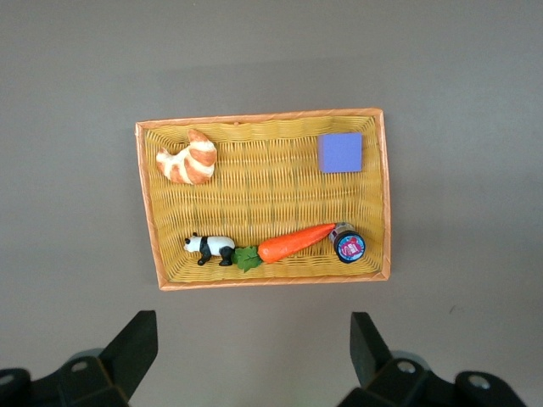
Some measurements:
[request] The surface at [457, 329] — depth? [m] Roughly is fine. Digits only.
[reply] 0.63
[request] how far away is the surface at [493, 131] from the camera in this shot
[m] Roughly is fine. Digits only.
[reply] 0.58
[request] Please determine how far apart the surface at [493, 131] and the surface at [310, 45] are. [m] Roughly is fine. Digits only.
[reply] 0.35
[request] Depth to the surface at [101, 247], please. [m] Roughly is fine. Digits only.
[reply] 0.62
